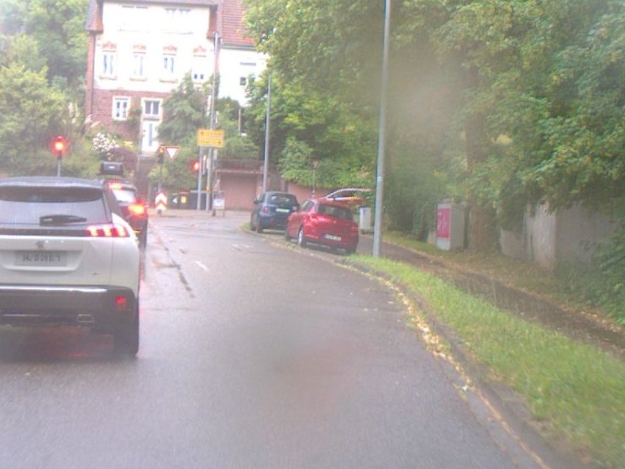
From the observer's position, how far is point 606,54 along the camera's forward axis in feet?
94.2

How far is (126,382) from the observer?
11102 mm

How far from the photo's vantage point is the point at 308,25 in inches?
1507

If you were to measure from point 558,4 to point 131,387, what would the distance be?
22652 mm

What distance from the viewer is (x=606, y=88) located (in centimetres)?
3168

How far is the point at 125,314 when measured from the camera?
11.4 meters

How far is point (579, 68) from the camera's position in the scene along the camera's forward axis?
95.5 ft

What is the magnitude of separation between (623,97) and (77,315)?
72.5 ft

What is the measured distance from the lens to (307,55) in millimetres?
37838

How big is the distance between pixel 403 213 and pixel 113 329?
4561cm

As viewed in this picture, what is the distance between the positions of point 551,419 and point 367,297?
11649 millimetres

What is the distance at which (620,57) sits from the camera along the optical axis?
26.6 metres

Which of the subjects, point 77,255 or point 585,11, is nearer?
point 77,255

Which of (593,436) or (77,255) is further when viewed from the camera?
(77,255)

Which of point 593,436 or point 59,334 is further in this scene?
point 59,334

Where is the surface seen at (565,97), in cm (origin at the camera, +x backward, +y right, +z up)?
(-3075, 561, 291)

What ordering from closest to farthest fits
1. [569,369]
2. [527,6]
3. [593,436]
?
[593,436] → [569,369] → [527,6]

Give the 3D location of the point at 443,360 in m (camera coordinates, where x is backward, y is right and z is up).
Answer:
(-12.84, 1.22, -1.12)

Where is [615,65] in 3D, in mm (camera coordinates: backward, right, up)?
(-31232, 6797, 3660)

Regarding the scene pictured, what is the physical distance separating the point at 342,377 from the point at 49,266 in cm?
259

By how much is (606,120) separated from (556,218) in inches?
399

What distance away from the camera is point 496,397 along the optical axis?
10.4 meters

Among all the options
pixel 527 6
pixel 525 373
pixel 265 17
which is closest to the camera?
pixel 525 373
